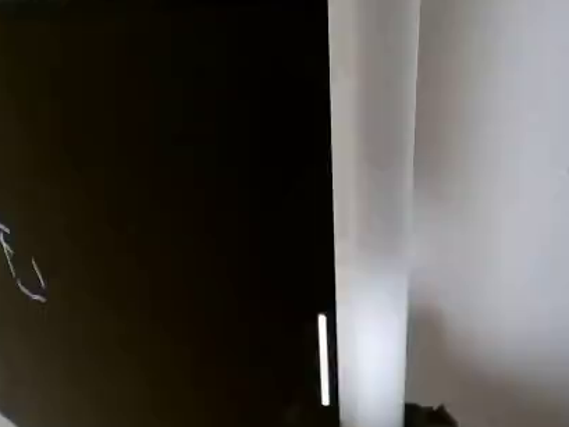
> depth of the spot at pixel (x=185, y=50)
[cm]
11.2
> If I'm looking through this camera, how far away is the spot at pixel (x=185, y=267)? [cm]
13.7
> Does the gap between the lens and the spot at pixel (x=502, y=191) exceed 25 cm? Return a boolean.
false
